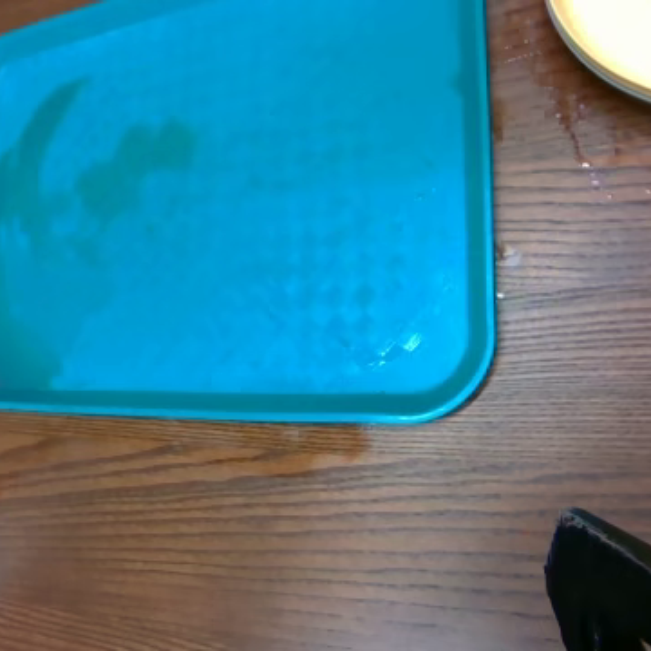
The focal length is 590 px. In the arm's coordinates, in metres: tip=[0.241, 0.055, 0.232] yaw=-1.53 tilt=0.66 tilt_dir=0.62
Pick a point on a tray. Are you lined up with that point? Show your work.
Tray: pixel (234, 235)
Going straight down, the gripper lands at: (445, 435)
Gap right in the picture ≈ -0.128 m
Gap up in the picture ≈ 0.124 m
Picture right, in the arm's axes = (cos(yaw), sin(yaw)) = (cos(-1.53), sin(-1.53)) = (0.041, -0.999)
Picture up, in the arm's axes = (-sin(yaw), cos(yaw)) = (0.999, 0.041)
Move = gap right × picture right + gap up × picture up = -0.128 × (0.041, -0.999) + 0.124 × (0.999, 0.041) = (0.119, 0.133) m
Goal = tip + move = (0.241, 0.055) + (0.119, 0.133) = (0.360, 0.188) m
Length of the move = √(0.119² + 0.133²) = 0.178 m
Lined up (within 0.02 m)? 0.178 ≥ 0.02, so no
